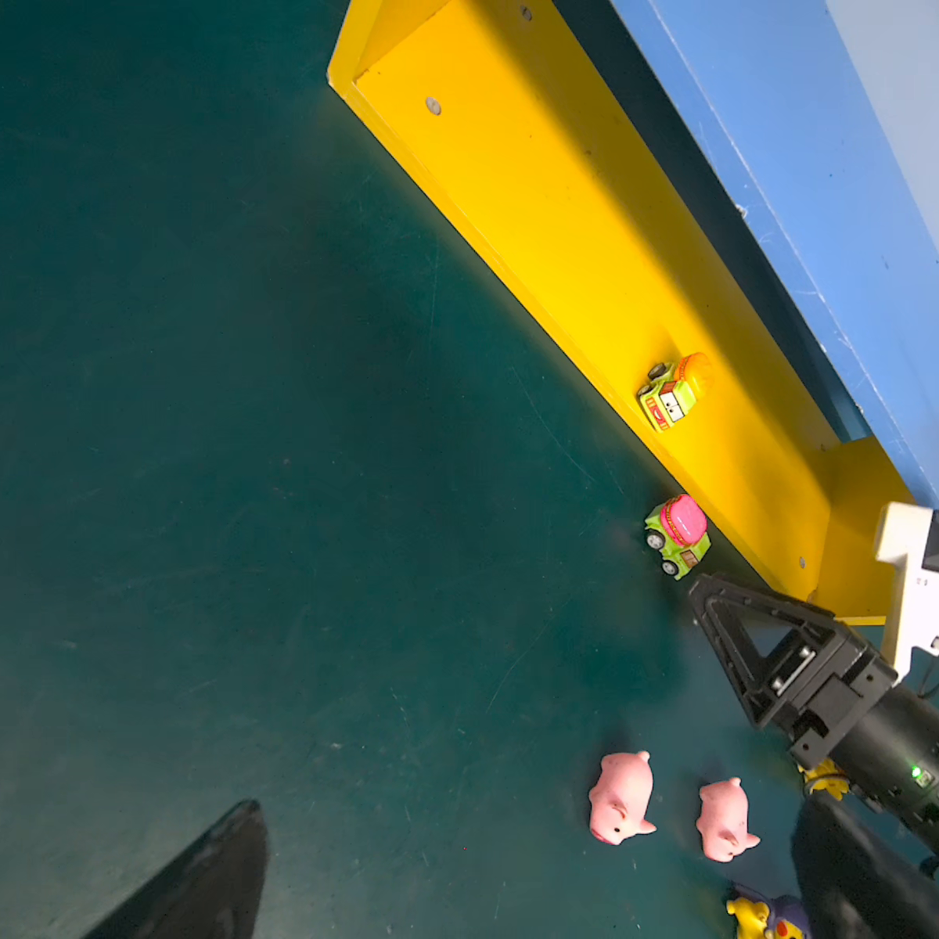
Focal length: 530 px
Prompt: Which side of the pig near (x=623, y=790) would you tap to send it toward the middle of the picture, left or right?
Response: right

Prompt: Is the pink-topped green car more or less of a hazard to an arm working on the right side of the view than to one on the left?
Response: more

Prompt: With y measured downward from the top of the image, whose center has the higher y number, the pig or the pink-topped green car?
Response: the pig

